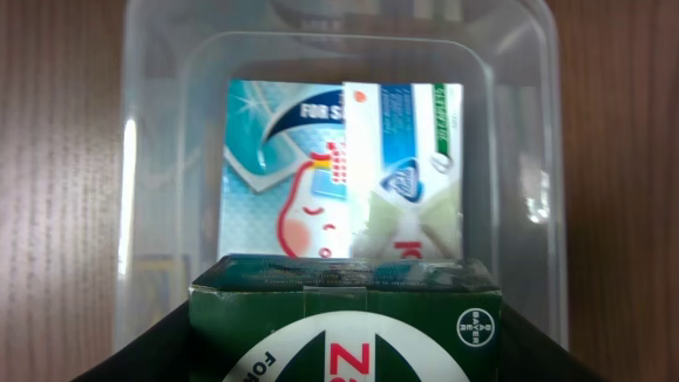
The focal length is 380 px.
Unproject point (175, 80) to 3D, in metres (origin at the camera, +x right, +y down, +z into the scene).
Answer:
(-0.085, -0.058, 0.198)

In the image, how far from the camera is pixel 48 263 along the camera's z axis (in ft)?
0.664

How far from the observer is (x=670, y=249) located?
8.87 inches

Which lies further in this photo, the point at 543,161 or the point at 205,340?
the point at 543,161

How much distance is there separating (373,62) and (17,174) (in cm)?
19.7

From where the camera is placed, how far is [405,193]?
14.8 cm

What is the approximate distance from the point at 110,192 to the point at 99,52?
7.6cm

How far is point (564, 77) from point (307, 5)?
15.7 cm

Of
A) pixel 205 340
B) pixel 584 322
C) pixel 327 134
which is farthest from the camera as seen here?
pixel 584 322

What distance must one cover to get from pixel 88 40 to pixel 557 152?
272 mm

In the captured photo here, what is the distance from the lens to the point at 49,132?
0.667ft

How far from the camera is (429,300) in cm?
7.2

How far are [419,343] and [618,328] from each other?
8.62 inches

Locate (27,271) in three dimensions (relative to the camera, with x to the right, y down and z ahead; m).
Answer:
(-0.163, 0.042, 0.202)

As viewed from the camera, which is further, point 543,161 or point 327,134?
point 543,161

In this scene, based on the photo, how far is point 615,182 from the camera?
0.734ft

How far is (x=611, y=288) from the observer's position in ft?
0.730

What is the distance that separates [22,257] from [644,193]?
353 millimetres

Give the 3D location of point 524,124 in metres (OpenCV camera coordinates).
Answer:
(0.105, -0.037, 0.211)

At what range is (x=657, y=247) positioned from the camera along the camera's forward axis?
22.5 cm

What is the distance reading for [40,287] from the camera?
202mm

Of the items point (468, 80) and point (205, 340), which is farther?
point (468, 80)

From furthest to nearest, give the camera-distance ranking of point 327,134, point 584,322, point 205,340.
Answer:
point 584,322 → point 327,134 → point 205,340
